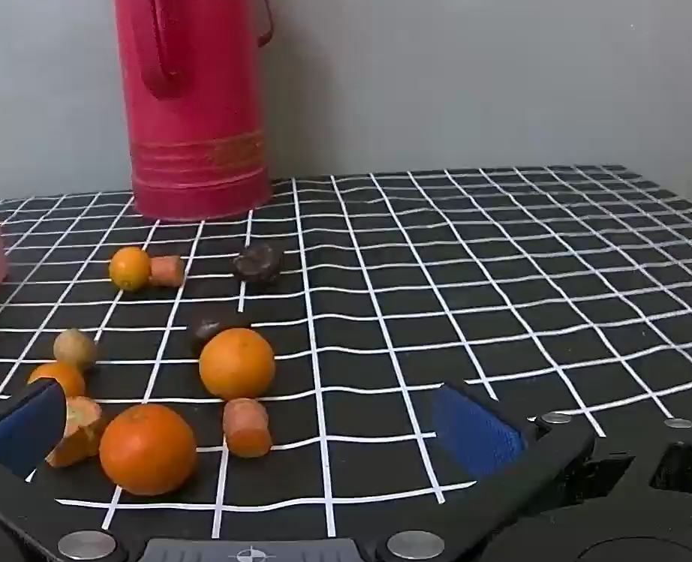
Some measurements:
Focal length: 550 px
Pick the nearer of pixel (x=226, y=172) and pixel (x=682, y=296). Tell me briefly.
That's pixel (x=682, y=296).

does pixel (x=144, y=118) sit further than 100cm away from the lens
No.

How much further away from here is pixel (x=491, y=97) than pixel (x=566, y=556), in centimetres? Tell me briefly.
Depth difference is 62.4cm.

